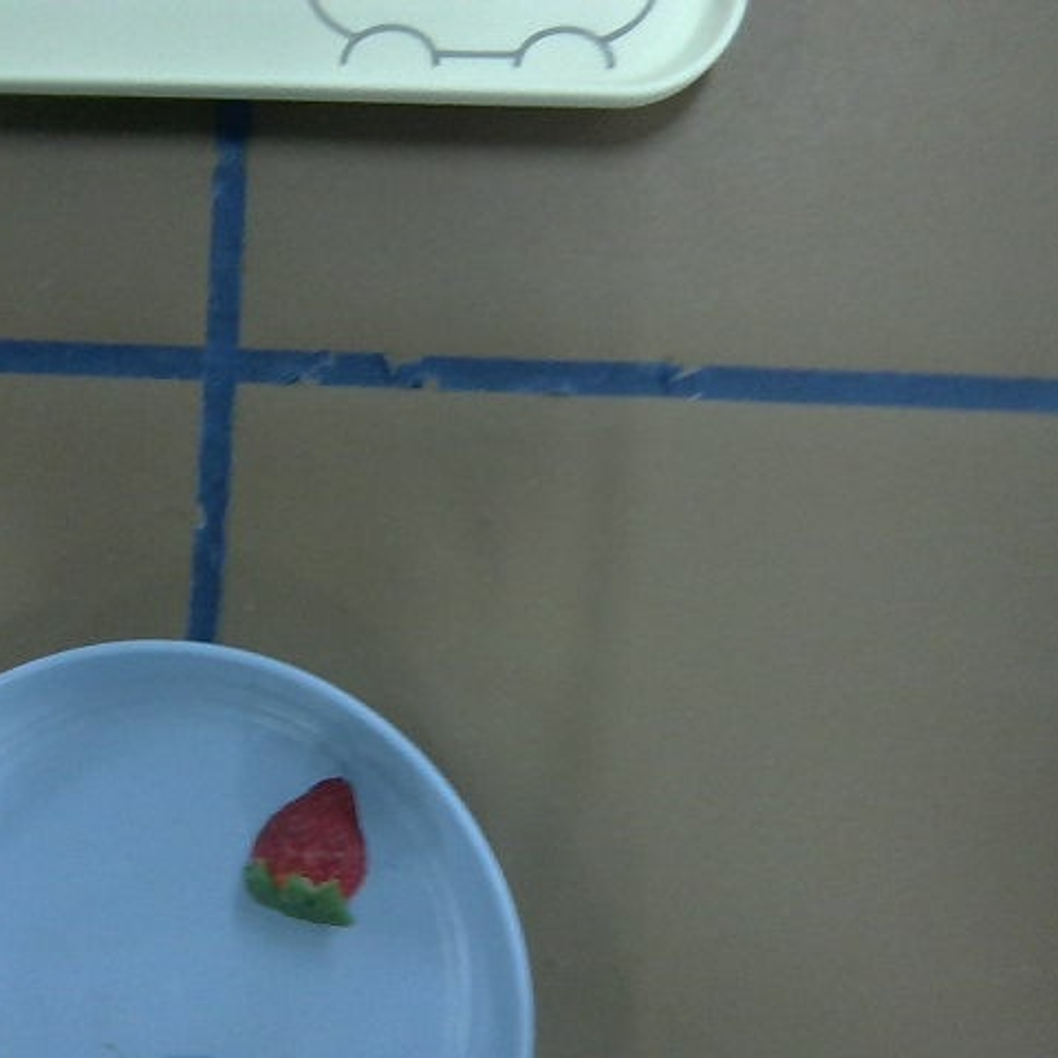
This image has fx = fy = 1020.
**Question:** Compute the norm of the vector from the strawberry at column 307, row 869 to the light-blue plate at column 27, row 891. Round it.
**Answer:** 3 inches

